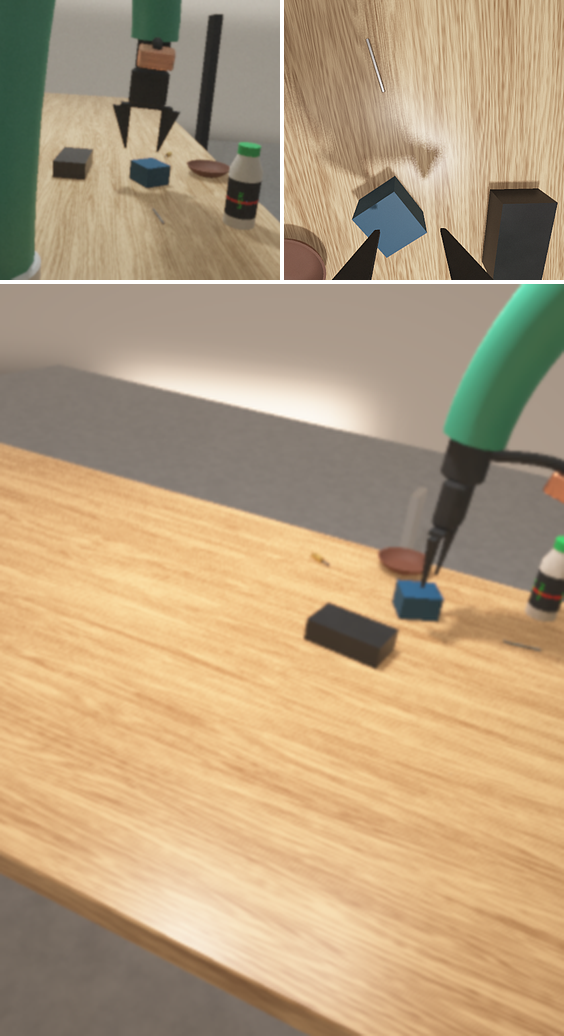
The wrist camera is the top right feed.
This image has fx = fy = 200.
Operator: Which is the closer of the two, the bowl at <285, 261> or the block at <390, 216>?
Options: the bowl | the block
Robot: the block
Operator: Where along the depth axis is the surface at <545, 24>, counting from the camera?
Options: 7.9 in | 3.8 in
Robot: 7.9 in
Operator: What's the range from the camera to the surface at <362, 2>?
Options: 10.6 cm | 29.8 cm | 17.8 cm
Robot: 17.8 cm
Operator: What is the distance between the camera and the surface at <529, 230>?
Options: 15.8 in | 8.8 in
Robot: 8.8 in
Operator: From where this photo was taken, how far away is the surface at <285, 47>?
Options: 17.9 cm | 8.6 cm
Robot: 17.9 cm
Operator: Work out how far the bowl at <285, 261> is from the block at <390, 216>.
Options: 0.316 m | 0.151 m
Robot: 0.151 m
